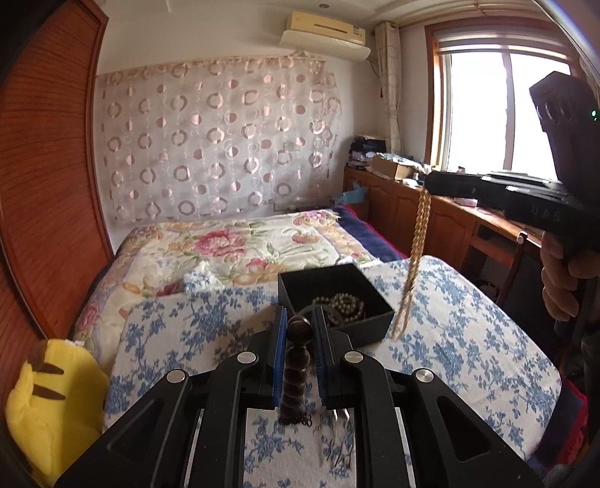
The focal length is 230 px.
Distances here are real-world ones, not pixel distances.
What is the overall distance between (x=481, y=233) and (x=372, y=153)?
1.362 m

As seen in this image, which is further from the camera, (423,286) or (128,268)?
(128,268)

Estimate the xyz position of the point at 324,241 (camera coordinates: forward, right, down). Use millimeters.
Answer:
(1234, 135, -77)

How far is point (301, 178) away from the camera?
217.3cm

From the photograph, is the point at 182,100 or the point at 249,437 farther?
the point at 182,100

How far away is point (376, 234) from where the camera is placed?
1.349 metres

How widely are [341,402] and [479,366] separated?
0.333 metres

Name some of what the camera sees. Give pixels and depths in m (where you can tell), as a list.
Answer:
- black jewelry box (360, 334): 0.277 m
- blue-floral bedspread (188, 330): 0.306 m
- gold bead necklace (416, 255)
- dark wooden bead bracelet (296, 372)

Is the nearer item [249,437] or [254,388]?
[254,388]

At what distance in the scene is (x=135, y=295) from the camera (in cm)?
68.8

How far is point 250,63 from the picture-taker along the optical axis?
4.890ft

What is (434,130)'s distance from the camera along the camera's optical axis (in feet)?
5.200

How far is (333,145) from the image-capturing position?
2.140 meters

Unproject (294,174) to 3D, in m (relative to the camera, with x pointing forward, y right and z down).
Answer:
(2.139, -0.050, -0.783)

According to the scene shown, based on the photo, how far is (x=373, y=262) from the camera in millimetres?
1033

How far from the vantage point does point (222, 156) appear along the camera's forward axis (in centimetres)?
184.4

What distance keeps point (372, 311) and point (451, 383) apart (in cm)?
16.6

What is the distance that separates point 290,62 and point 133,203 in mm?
1949
